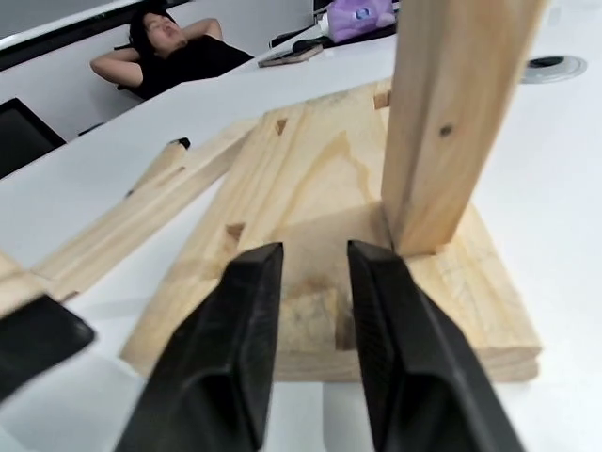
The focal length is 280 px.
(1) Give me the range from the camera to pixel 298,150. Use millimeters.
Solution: around 198 mm
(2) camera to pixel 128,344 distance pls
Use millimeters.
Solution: around 119 mm
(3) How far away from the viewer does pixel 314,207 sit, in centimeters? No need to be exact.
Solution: around 15 cm
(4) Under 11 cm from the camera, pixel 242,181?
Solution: nope
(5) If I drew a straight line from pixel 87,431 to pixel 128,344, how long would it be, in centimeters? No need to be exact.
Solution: around 3 cm
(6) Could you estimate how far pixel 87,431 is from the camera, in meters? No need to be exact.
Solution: around 0.11 m
